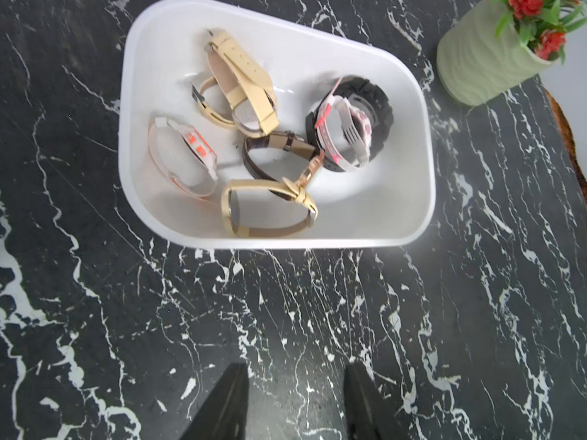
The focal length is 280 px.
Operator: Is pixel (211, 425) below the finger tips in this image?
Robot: Yes
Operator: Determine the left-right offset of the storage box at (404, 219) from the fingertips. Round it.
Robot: 10cm right
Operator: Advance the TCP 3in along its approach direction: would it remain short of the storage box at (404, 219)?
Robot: Yes
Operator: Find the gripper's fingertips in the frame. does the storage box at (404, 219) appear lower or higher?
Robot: Higher
